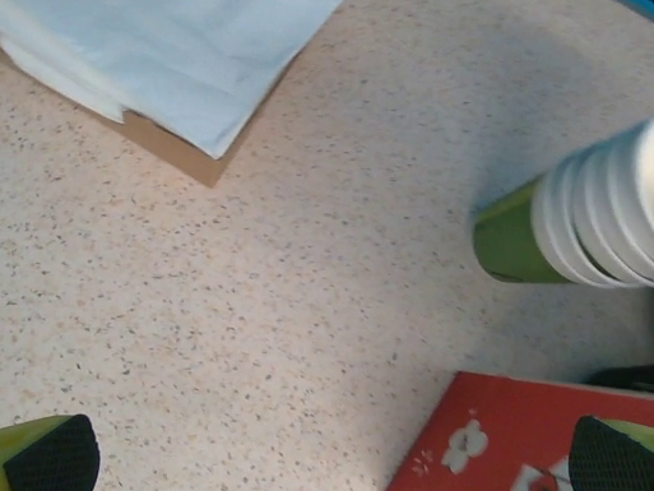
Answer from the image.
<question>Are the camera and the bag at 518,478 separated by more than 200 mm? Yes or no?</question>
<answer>Yes.</answer>
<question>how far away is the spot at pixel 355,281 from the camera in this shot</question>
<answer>Around 368 mm.</answer>
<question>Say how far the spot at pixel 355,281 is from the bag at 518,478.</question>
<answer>Around 168 mm.</answer>
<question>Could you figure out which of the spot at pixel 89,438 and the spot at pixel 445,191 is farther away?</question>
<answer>The spot at pixel 445,191.</answer>
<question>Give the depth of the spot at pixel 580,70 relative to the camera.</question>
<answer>Around 469 mm.</answer>
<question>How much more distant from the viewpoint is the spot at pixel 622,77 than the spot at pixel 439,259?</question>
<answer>Around 92 mm.</answer>
